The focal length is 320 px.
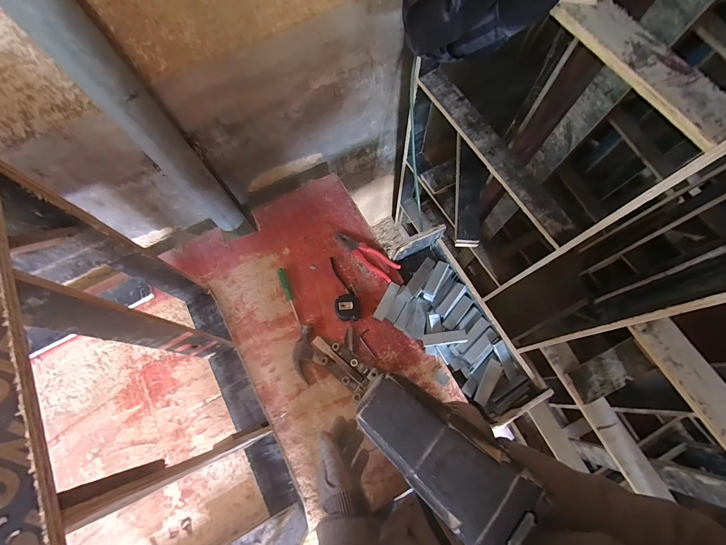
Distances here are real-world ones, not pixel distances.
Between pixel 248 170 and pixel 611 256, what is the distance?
1.47 metres

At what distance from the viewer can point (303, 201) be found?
35.88 inches

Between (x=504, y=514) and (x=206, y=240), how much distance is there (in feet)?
2.90

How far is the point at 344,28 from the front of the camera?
2.169 ft

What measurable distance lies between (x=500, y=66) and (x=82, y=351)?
139.4 centimetres

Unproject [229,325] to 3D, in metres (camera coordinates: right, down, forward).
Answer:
(-0.335, 0.132, 0.795)

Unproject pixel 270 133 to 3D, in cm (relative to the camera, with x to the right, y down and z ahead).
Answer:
(-22.7, -33.9, 77.5)

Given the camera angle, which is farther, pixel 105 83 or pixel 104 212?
pixel 104 212

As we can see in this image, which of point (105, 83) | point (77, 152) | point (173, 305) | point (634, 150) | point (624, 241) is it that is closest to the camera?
point (105, 83)

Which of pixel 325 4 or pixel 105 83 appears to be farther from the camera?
pixel 325 4

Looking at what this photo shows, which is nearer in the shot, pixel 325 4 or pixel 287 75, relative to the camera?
pixel 325 4

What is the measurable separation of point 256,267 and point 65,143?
43.6 centimetres

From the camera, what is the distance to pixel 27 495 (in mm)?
220

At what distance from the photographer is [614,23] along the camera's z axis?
15.47 inches

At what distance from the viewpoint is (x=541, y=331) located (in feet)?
4.89

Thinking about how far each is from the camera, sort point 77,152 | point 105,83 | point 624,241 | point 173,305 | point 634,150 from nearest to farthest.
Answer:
point 105,83
point 77,152
point 173,305
point 634,150
point 624,241

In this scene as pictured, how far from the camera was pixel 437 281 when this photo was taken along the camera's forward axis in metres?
0.82

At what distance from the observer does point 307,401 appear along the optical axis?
0.74 m

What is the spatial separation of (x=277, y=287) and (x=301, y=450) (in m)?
0.39

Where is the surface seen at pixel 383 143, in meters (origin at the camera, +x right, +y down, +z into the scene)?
(0.071, -0.432, 1.063)

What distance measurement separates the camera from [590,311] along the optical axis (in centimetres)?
143.4

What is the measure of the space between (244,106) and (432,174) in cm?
60.0

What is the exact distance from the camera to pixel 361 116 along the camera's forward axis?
900mm
